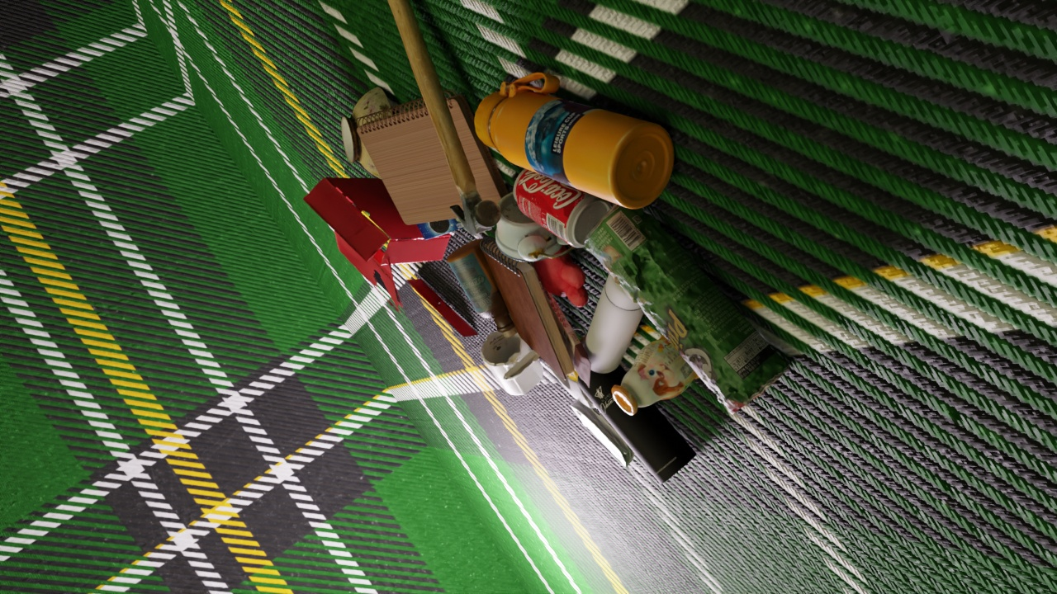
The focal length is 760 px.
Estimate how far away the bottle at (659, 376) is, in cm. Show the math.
Opposite edges: (616, 404), (680, 354)
Real size across the view ≈ 8.6 cm
Size in pixels = √((680 - 616)² + (404 - 354)²) = 81 px
Depth = focal length · real size / size in pixels = 760 · 8.6 / 81 = 80.7 cm
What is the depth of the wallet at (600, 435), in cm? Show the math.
Opposite edges: (574, 401), (630, 462)
Real size across the view ≈ 12.8 cm
Size in pixels = √((630 - 574)² + (462 - 401)²) = 83 px
Depth = focal length · real size / size in pixels = 760 · 12.8 / 83 = 117.2 cm
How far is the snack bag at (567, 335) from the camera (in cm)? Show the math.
Opposite edges: (553, 295), (582, 381)
Real size across the view ≈ 11.8 cm
Size in pixels = √((582 - 553)² + (381 - 295)²) = 91 px
Depth = focal length · real size / size in pixels = 760 · 11.8 / 91 = 98.5 cm
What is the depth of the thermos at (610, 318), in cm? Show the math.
Opposite edges: (627, 291), (592, 371)
Real size across the view ≈ 10.1 cm
Size in pixels = √((627 - 592)² + (371 - 291)²) = 87 px
Depth = focal length · real size / size in pixels = 760 · 10.1 / 87 = 88.2 cm
